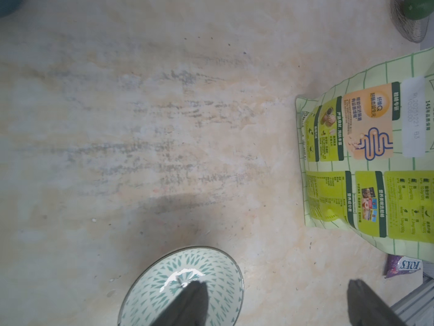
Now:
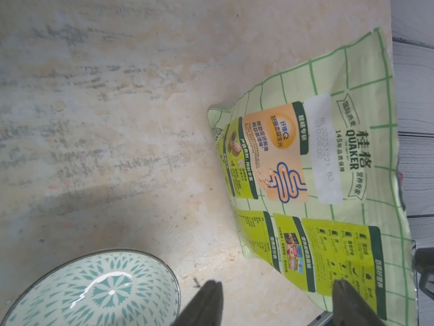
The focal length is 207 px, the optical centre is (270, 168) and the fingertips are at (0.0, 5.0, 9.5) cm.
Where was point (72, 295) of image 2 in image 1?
[157, 282]
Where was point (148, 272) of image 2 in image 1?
[213, 270]
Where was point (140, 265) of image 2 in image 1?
[207, 264]
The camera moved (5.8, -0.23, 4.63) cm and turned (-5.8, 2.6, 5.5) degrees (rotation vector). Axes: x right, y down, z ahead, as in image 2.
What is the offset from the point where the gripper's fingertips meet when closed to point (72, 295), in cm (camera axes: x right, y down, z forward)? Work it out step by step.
Same point in image 1: (157, 282)
Lens distortion: small
Without the rotation = (157, 282) rotated by (5.8, -2.6, -5.5) degrees = (161, 269)
Shift in x = 161 - 72 = 89 px
Pixels from centre = 161 - 270 = -109 px
Depth = (focal length * move right - pixels from centre * move ahead) / shift = (207 * 5.8 - (-109) * 4.63) / 89 = (1200.6 - (-504.67)) / 89 = 1705.27 / 89 = 19.2 cm
Right of the camera ~ -18.6 cm
Down from the camera ~ 11.1 cm
From the fingertips = (right, down, depth) - fingertips = (-18.6, 11.1, 19.2) - (0.0, 5.0, 9.5) = (-18.6, 6.1, 9.7) cm
Is that point where the fingertips would close? no
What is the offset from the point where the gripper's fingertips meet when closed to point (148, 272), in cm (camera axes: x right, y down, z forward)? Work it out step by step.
Same point in image 1: (213, 270)
Lens distortion: small
Without the rotation = (213, 270) rotated by (5.8, -2.6, -5.5) degrees = (214, 251)
Shift in x = 214 - 148 = 66 px
Pixels from centre = 214 - 270 = -56 px
Depth = (focal length * move right - pixels from centre * move ahead) / shift = (207 * 5.8 - (-56) * 4.63) / 66 = (1200.6 - (-259.28)) / 66 = 1459.88 / 66 = 22.1 cm
Right of the camera ~ -13.1 cm
Down from the camera ~ 10.4 cm
From the fingertips = (right, down, depth) - fingertips = (-13.1, 10.4, 22.1) - (0.0, 5.0, 9.5) = (-13.1, 5.4, 12.6) cm
Is that point where the fingertips would close? no
